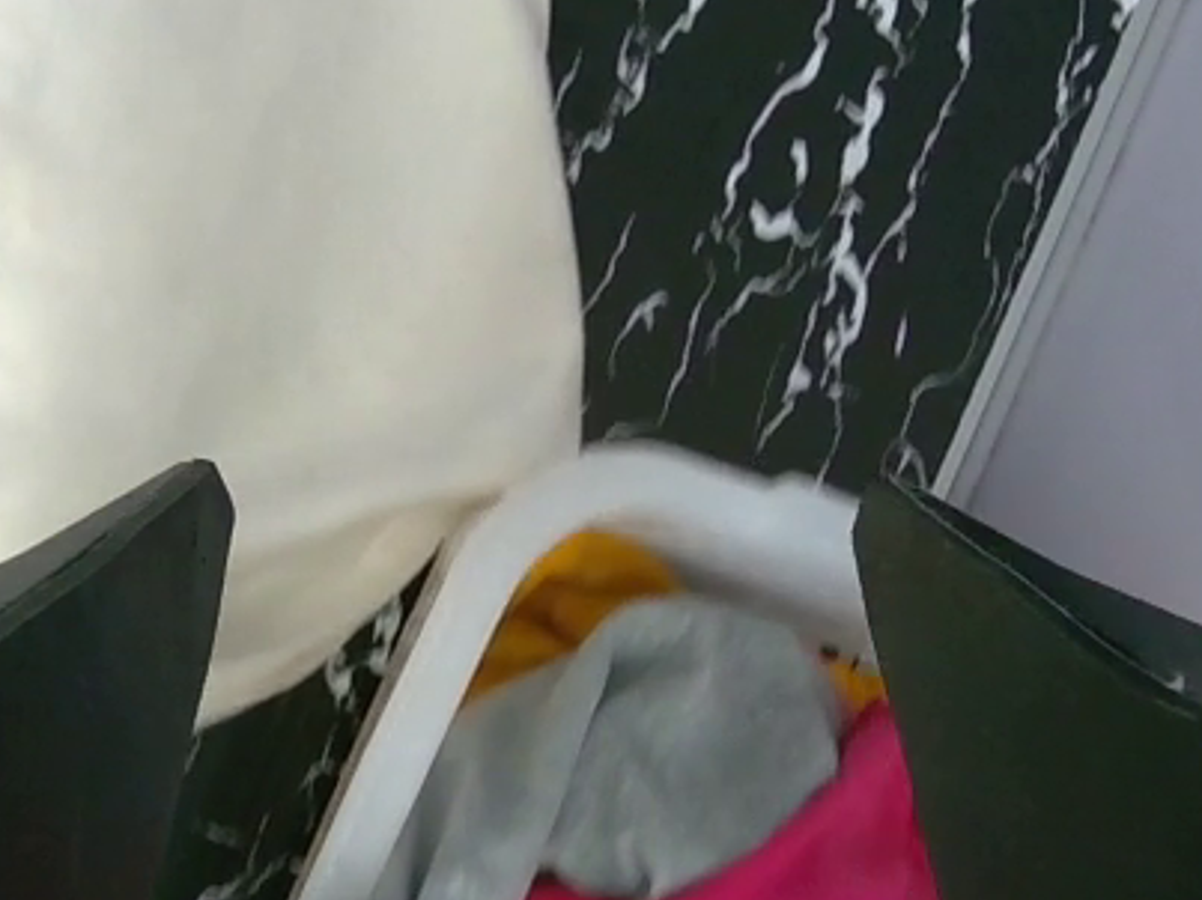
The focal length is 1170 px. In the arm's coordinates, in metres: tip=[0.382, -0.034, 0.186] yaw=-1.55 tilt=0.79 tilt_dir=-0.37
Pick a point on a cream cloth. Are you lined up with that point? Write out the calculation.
Cream cloth: at (64, 96)
Spot straight below the gripper: (301, 338)
Error right in the image ≈ -0.056 m
Error up in the image ≈ 0.063 m
Image right, in the arm's axes = (cos(yaw), sin(yaw)) = (cos(-1.55), sin(-1.55)) = (0.021, -1.000)
Image up, in the arm's axes = (-sin(yaw), cos(yaw)) = (1.000, 0.021)
Move = error right × image right + error up × image up = -0.056 × (0.021, -1.000) + 0.063 × (1.000, 0.021) = (0.062, 0.057) m
New position = tip + move = (0.382, -0.034) + (0.062, 0.057) = (0.444, 0.023) m
Length of the move = √(0.062² + 0.057²) = 0.084 m
Lined up (within 0.02 m)? 0.084 ≥ 0.02, so no
